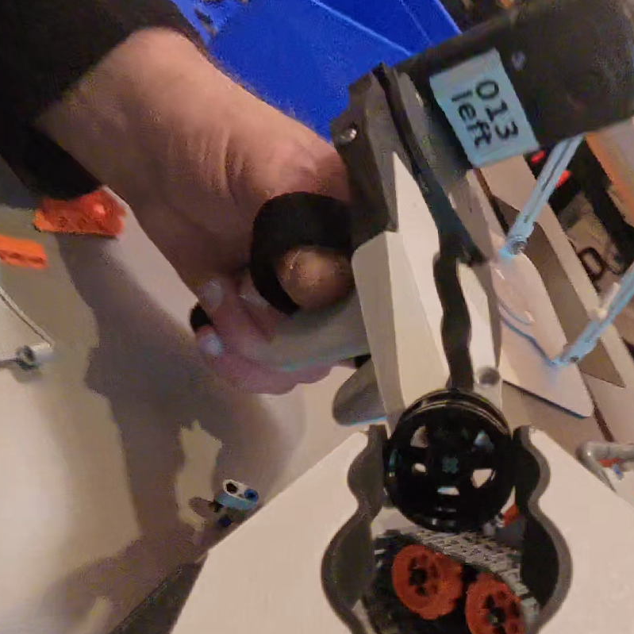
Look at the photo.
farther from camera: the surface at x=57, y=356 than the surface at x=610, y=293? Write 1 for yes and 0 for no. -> 0
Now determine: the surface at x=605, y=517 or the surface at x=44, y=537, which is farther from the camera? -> the surface at x=44, y=537
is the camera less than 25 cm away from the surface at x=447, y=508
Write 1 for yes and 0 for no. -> 1
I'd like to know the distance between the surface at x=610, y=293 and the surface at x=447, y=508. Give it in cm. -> 42 cm
